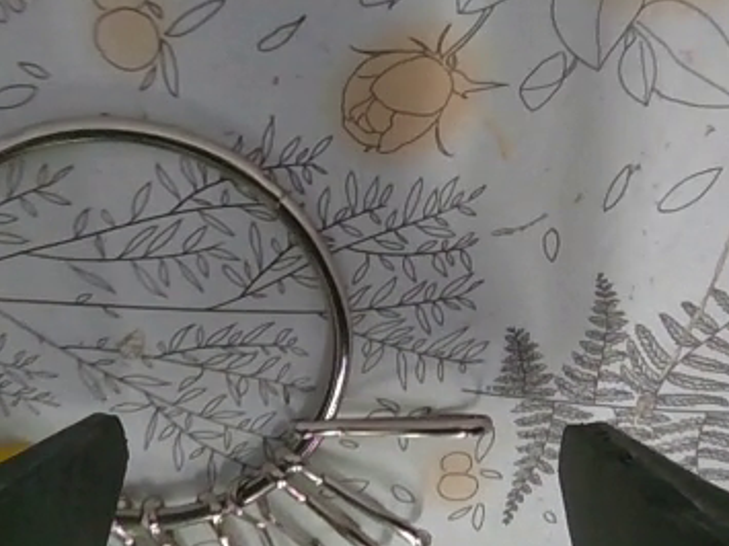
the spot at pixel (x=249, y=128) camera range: 136 mm
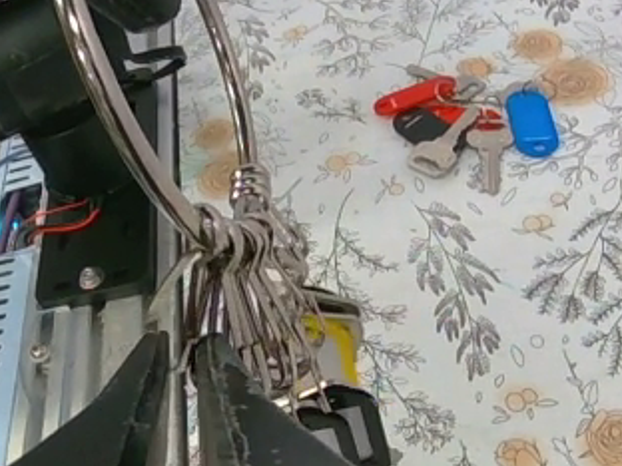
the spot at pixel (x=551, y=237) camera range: 401 mm
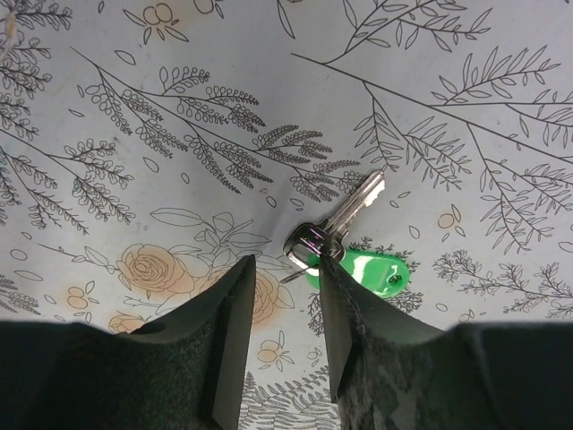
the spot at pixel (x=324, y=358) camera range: 191 mm
